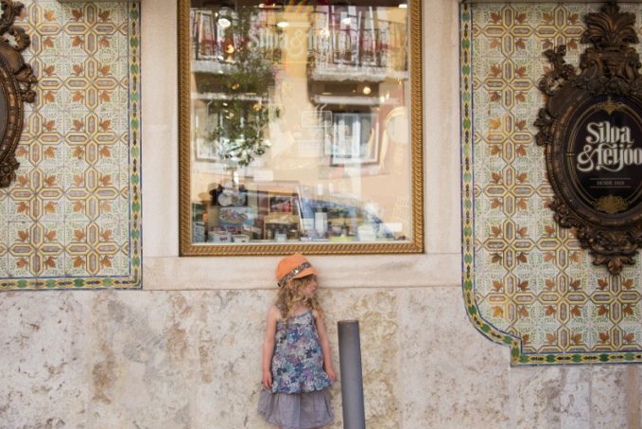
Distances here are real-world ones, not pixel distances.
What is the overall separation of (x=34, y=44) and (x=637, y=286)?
13.2 feet

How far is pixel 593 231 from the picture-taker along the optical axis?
538 cm

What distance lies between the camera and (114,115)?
16.5 ft

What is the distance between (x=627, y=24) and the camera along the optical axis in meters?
5.35

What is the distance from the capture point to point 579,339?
5381mm

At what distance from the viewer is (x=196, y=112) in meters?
5.33

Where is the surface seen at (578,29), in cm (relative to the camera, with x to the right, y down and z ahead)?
(161, -116, 536)

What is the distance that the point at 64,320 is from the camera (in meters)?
5.02

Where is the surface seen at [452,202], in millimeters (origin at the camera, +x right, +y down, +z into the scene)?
(813, -78, 5293)

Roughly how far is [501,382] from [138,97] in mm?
2832

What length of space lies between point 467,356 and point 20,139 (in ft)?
9.96

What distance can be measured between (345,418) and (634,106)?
3.29 metres

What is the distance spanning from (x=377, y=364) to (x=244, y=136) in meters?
1.68

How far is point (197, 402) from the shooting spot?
16.8 ft

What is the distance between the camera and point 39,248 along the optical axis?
16.5 feet

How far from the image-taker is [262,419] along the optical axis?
514 centimetres

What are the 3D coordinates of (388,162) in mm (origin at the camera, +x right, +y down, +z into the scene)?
(434, -339, 5510)

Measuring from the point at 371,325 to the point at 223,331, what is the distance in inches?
35.4
